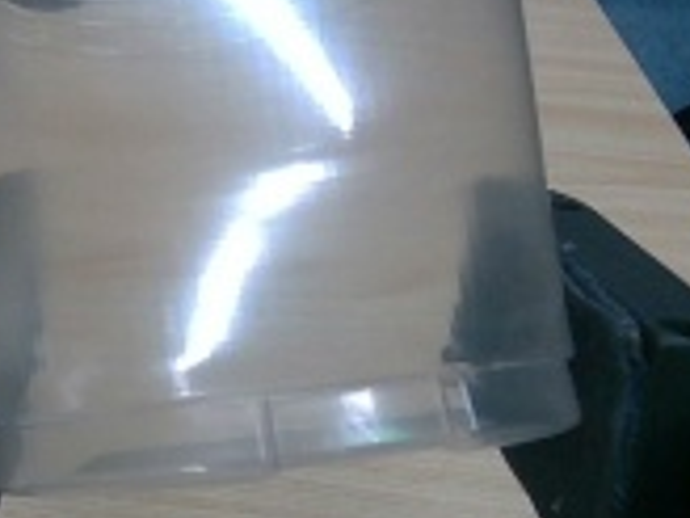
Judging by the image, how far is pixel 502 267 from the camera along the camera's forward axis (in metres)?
0.08

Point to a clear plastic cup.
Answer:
[216,61]

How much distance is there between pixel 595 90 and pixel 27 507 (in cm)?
27.3

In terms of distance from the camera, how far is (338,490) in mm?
213

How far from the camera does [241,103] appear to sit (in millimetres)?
71

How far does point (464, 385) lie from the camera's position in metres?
0.07

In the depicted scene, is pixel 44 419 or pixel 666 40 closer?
pixel 44 419

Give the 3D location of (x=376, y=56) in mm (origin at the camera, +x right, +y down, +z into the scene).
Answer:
(2, -16, 73)

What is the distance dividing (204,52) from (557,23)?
0.37 m

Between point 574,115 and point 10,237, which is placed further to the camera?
point 574,115

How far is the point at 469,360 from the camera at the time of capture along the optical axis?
2.99 inches

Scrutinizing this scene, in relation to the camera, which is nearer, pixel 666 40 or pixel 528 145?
pixel 528 145

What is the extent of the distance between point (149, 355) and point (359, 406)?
1.6 centimetres

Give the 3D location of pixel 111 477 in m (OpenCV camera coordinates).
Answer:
(-0.018, 0.017, 0.070)

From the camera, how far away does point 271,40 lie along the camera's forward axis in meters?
0.07

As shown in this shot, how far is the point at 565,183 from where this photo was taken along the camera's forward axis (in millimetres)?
323

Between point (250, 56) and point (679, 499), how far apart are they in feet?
0.16

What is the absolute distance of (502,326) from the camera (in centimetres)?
7.8
